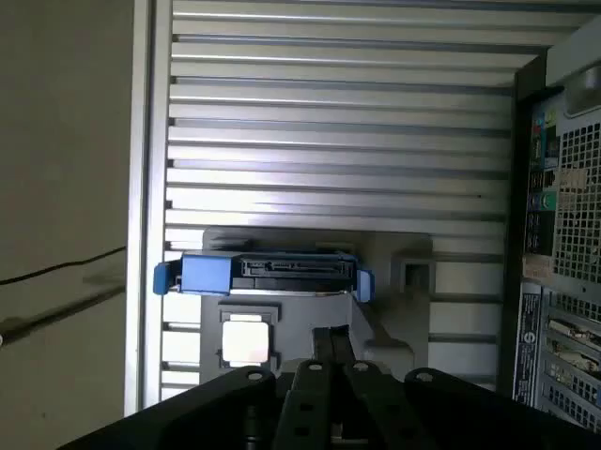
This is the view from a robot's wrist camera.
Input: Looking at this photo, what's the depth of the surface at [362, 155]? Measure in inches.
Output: 14.0 inches.
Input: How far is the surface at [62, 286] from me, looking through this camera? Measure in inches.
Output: 46.1 inches.
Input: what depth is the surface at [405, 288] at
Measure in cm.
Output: 35.1 centimetres.
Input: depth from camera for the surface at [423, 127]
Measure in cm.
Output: 35.4 centimetres.
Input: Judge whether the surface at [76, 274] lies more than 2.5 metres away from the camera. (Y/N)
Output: N.
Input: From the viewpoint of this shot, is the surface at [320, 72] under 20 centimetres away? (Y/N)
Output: N.
